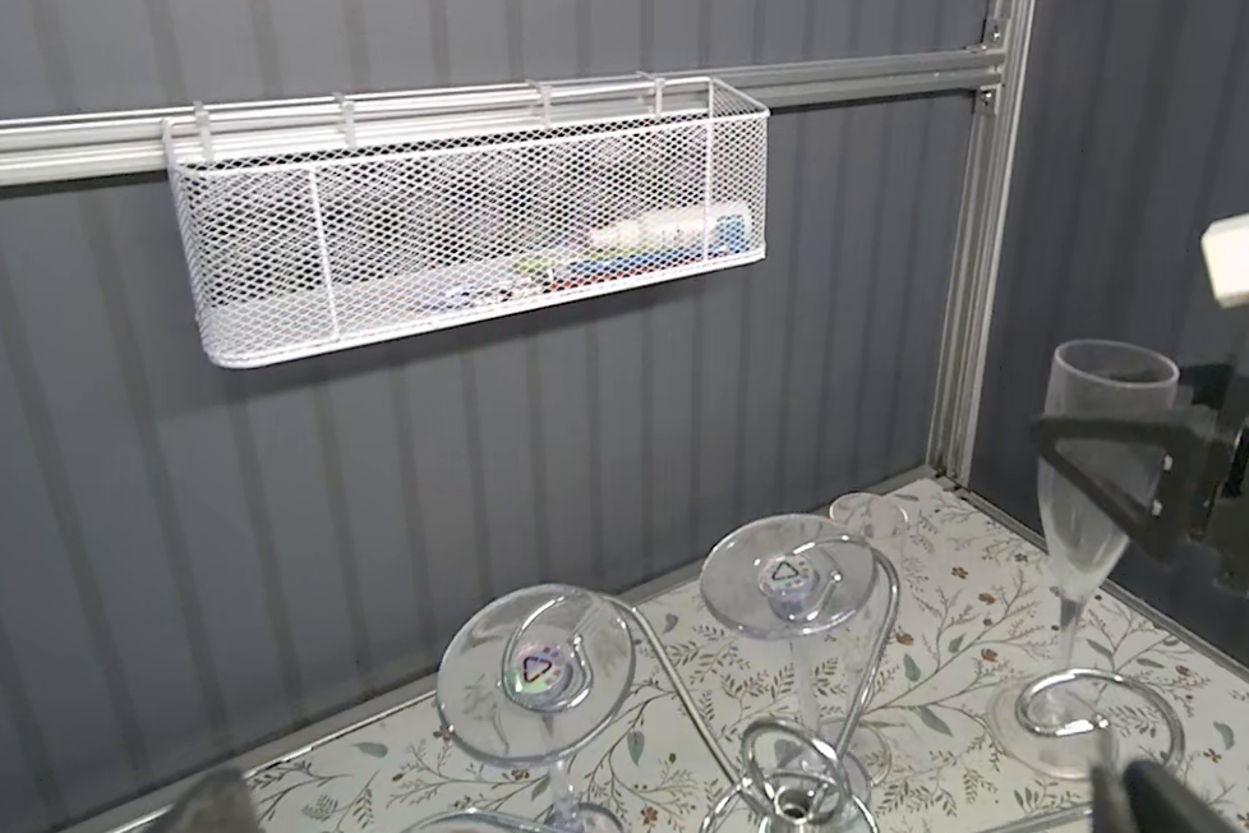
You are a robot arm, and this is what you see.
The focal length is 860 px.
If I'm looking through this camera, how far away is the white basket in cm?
50.2 cm
